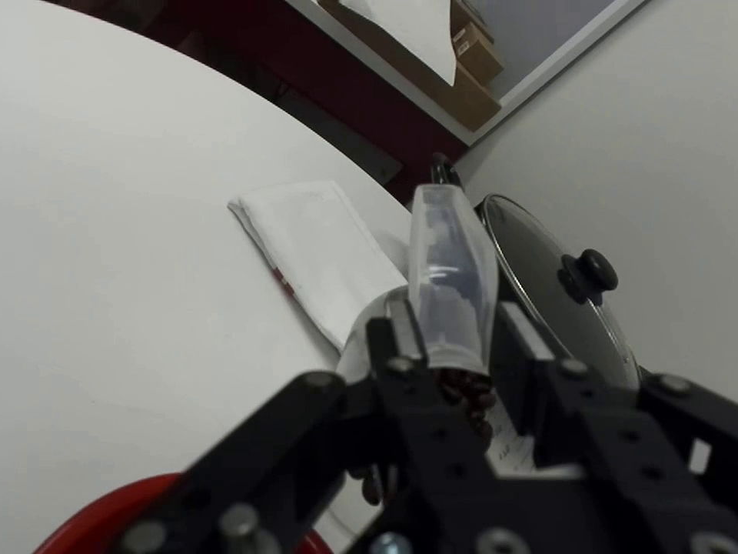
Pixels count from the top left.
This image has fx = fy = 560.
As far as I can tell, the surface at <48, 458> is 24.2 cm from the camera.
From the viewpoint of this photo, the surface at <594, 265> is 57.5 cm away.
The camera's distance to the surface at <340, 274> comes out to 46.1 cm.
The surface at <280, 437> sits 10.2 cm from the camera.
